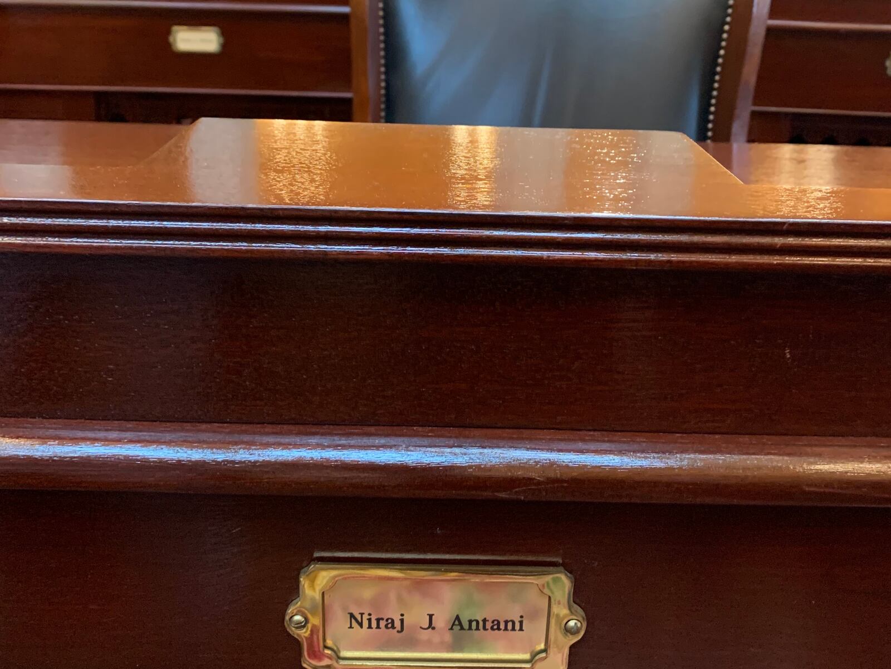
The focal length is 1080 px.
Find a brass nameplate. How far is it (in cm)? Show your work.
Position in the image: (196, 39)
Edges: (169, 38), (222, 40)
Size in the image = √((222 − 169)² + (40 − 38)²) = 53 px
Physical size ≈ 10.5 cm
Distance = focal length × physical size ÷ size in the image = 1080 × 10.5 ÷ 53 = 214.0 cm
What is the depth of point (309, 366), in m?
1.134
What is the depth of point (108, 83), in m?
2.214
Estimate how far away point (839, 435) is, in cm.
115.0
